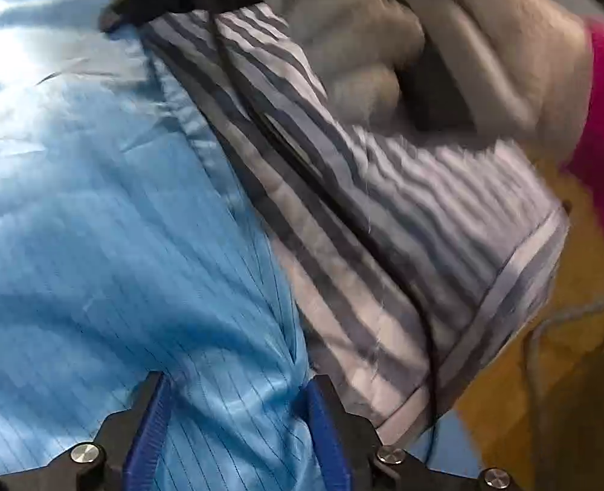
**Question:** Let me know the depth of the point at (411, 321).
1: 16.7 cm
2: 5.7 cm
3: 28.6 cm
4: 9.7 cm
**Answer:** 1

**Question:** Roughly how far is the point at (429, 310) from the point at (261, 240) in the actual scene?
1: 12.5 cm
2: 17.9 cm
3: 8.7 cm
**Answer:** 3

**Question:** Which is at a greater distance from the camera, the point at (192, 340) or the point at (429, 310)?
1: the point at (429, 310)
2: the point at (192, 340)
**Answer:** 1

**Question:** The point at (141, 148) — depth?
1: 10.1 cm
2: 42.4 cm
3: 16.3 cm
4: 26.3 cm
**Answer:** 3

**Question:** Report the depth value at the point at (249, 441).
1: 5.5 cm
2: 10.9 cm
**Answer:** 2

**Question:** For the point at (120, 432) and the point at (261, 240), which is farther from the camera?
1: the point at (120, 432)
2: the point at (261, 240)
**Answer:** 2

**Question:** Straight-line distance, the point at (411, 321) to the point at (120, 432)?
1: 7.5 cm
2: 13.2 cm
**Answer:** 2

**Question:** What's the as-the-crow-flies distance from the point at (249, 441) to the point at (141, 148)?
1: 13.7 cm
2: 23.5 cm
3: 7.9 cm
**Answer:** 1

